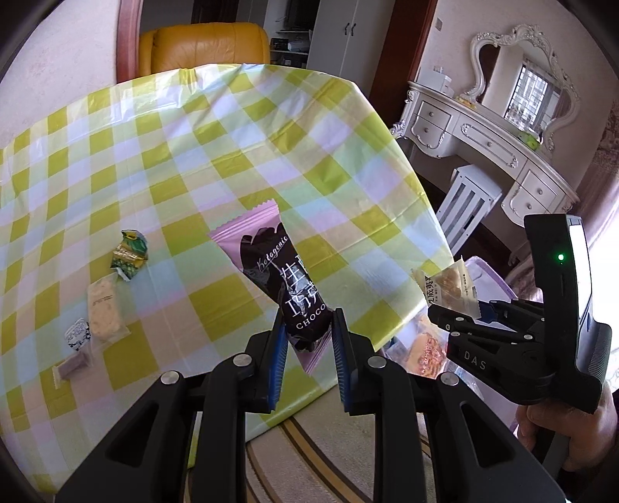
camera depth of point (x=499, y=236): 138.4 centimeters
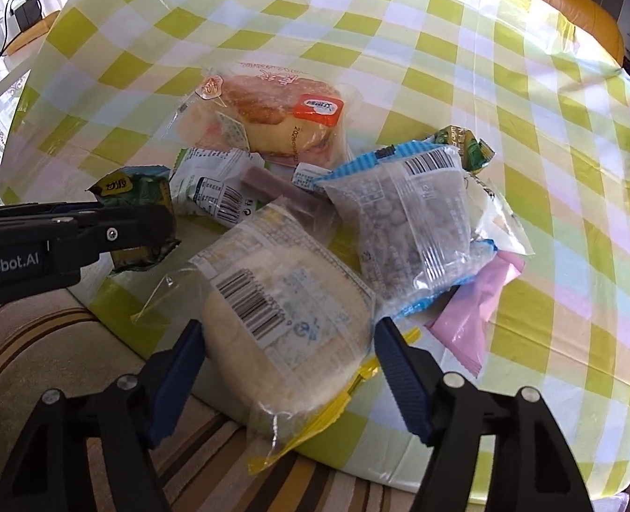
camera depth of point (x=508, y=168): 20.7 centimeters
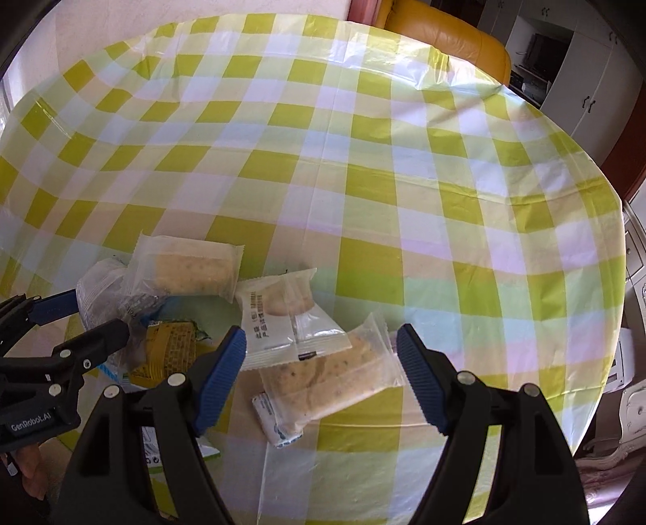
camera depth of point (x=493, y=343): 18.0 centimeters
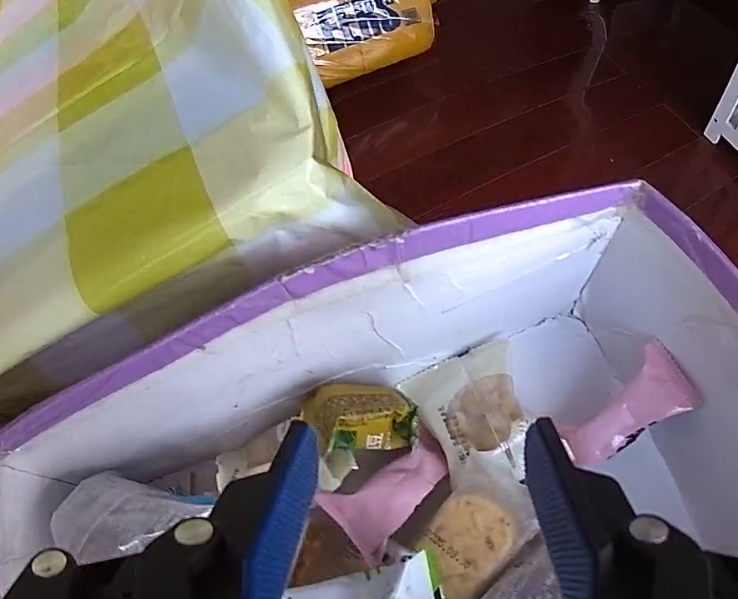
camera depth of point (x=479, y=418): 23.6 centimeters
